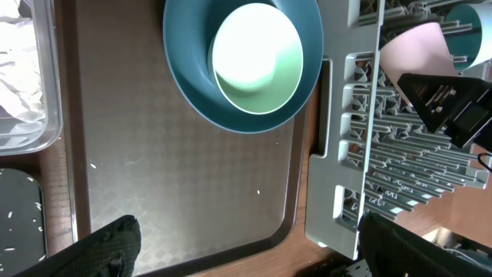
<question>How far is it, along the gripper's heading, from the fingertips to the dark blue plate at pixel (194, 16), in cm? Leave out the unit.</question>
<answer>23.7</answer>
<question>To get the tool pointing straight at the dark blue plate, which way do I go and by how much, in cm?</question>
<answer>5.9 to the left, 7.3 up</answer>
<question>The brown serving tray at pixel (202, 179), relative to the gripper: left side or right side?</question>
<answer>left</answer>
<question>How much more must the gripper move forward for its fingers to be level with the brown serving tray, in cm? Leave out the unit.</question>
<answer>20.0</answer>
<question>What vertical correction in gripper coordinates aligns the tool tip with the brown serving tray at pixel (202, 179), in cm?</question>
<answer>12.0 down</answer>
